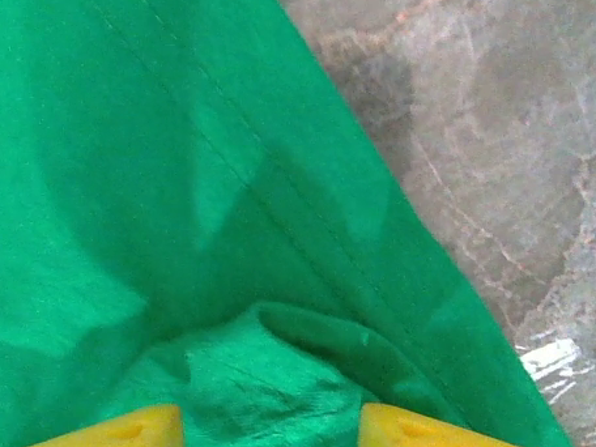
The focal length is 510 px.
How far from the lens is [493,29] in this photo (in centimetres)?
8.6

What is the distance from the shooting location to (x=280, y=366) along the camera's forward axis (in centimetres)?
9.5

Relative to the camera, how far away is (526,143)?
0.09m

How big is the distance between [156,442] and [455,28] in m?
0.08

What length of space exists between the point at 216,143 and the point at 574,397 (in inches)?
3.24

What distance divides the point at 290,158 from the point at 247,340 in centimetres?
3.4

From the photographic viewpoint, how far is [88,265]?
9.4 cm

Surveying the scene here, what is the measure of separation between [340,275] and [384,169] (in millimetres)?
20

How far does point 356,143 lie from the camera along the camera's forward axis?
89mm

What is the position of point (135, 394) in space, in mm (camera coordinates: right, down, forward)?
(-32, 34, 99)

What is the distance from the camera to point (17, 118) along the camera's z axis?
0.09 m

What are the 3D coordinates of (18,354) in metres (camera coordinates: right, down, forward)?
(-0.056, 0.027, 0.099)

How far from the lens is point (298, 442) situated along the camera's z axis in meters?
0.10

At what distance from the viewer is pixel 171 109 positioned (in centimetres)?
8.8

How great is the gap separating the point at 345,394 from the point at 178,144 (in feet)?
0.18

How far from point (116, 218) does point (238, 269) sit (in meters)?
0.02

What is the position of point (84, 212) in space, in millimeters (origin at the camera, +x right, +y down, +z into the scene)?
(-39, -2, 92)

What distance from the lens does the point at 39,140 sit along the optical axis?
0.09 meters
